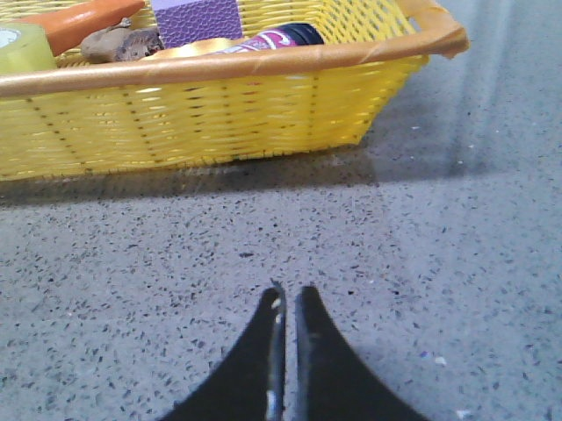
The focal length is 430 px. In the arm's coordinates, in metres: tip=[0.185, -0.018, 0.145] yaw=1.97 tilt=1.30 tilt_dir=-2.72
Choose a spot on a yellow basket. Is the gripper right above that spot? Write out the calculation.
Yellow basket: at (75, 118)
Spot straight below the gripper: (298, 393)
Error right in the image ≈ -0.091 m
Error up in the image ≈ 0.104 m
Image right, in the arm's axes = (cos(yaw), sin(yaw)) = (cos(1.97), sin(1.97)) = (-0.389, 0.921)
Image up, in the arm's axes = (-sin(yaw), cos(yaw)) = (-0.921, -0.389)
Move = error right * image right + error up * image up = -0.091 * (-0.389, 0.921) + 0.104 * (-0.921, -0.389) = (-0.060, -0.124) m
New position = tip + move = (0.185, -0.018) + (-0.060, -0.124) = (0.125, -0.142) m
Length of the move = sqrt((-0.060)^2 + (-0.124)^2) = 0.138 m
Lined up (within 0.02 m)? 0.138 >= 0.02, so no
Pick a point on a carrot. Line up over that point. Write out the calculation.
Carrot: at (68, 25)
Spot straight below the gripper: (298, 393)
Error right in the image ≈ -0.177 m
Error up in the image ≈ 0.317 m
Image right, in the arm's axes = (cos(yaw), sin(yaw)) = (cos(1.97), sin(1.97)) = (-0.389, 0.921)
Image up, in the arm's axes = (-sin(yaw), cos(yaw)) = (-0.921, -0.389)
Move = error right * image right + error up * image up = -0.177 * (-0.389, 0.921) + 0.317 * (-0.921, -0.389) = (-0.223, -0.286) m
New position = tip + move = (0.185, -0.018) + (-0.223, -0.286) = (-0.038, -0.304) m
Length of the move = sqrt((-0.223)^2 + (-0.286)^2) = 0.363 m
Lined up before moving (within 0.02 m)? 0.363 >= 0.02, so no
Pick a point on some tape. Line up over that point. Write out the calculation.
Tape: at (24, 44)
Spot straight below the gripper: (298, 393)
Error right in the image ≈ -0.161 m
Error up in the image ≈ 0.213 m
Image right, in the arm's axes = (cos(yaw), sin(yaw)) = (cos(1.97), sin(1.97)) = (-0.389, 0.921)
Image up, in the arm's axes = (-sin(yaw), cos(yaw)) = (-0.921, -0.389)
Move = error right * image right + error up * image up = -0.161 * (-0.389, 0.921) + 0.213 * (-0.921, -0.389) = (-0.134, -0.231) m
New position = tip + move = (0.185, -0.018) + (-0.134, -0.231) = (0.051, -0.249) m
Length of the move = sqrt((-0.134)^2 + (-0.231)^2) = 0.267 m
Lined up before moving (within 0.02 m)? 0.267 >= 0.02, so no
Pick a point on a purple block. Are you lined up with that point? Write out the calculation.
Purple block: at (186, 21)
Spot straight below the gripper: (298, 393)
Error right in the image ≈ -0.062 m
Error up in the image ≈ 0.249 m
Image right, in the arm's axes = (cos(yaw), sin(yaw)) = (cos(1.97), sin(1.97)) = (-0.389, 0.921)
Image up, in the arm's axes = (-sin(yaw), cos(yaw)) = (-0.921, -0.389)
Move = error right * image right + error up * image up = -0.062 * (-0.389, 0.921) + 0.249 * (-0.921, -0.389) = (-0.205, -0.154) m
New position = tip + move = (0.185, -0.018) + (-0.205, -0.154) = (-0.020, -0.172) m
Length of the move = sqrt((-0.205)^2 + (-0.154)^2) = 0.256 m
Lined up (within 0.02 m)? 0.256 >= 0.02, so no
